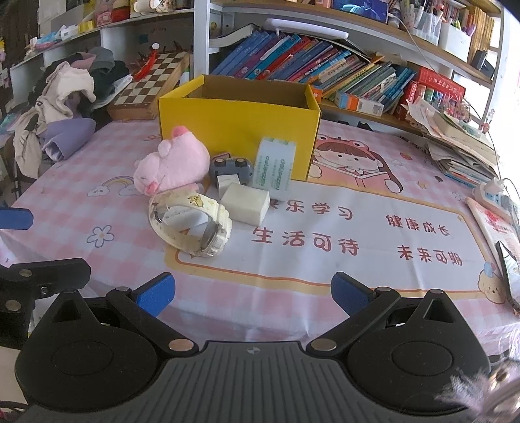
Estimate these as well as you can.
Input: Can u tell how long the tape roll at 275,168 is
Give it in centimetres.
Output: I'd put the tape roll at 275,168 at 6.7 cm.
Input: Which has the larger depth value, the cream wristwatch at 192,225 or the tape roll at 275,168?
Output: The tape roll is further away.
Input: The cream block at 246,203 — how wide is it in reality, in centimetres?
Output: Maybe 5.6 cm.
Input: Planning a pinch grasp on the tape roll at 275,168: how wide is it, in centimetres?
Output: 4.5 cm wide.
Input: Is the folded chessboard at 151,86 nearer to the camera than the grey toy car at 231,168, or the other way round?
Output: The grey toy car is closer to the camera.
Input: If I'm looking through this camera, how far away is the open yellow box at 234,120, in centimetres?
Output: Roughly 33.1 cm from the viewpoint.
